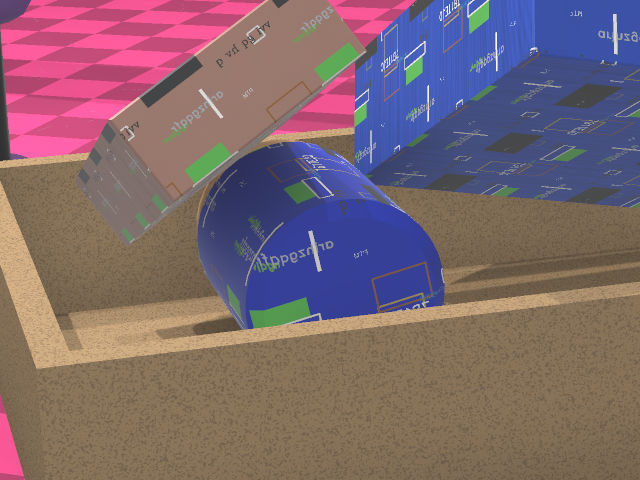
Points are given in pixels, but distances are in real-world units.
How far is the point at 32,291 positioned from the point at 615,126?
9.62 inches

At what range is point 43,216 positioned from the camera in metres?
0.833

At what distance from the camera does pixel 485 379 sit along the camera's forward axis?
0.635 metres

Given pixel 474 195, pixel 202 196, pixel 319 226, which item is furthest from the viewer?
pixel 474 195

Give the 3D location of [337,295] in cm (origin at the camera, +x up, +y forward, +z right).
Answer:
(-2.2, 72.8, 0.7)

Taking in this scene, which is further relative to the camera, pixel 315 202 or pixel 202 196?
pixel 202 196

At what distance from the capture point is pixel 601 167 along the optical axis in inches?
31.66

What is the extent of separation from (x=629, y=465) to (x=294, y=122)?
22.29 inches

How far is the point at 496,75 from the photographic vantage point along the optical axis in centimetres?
68.2

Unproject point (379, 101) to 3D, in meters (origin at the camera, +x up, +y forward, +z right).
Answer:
(0.061, 0.810, 0.026)

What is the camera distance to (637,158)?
78.9 cm

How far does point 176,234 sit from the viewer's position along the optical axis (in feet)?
2.798

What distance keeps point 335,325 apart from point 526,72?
12.5 centimetres

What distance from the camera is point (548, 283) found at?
2.857ft

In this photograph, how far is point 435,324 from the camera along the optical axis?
62.4 cm

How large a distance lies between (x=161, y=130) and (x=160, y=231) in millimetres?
219

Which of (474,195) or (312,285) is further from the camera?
(474,195)

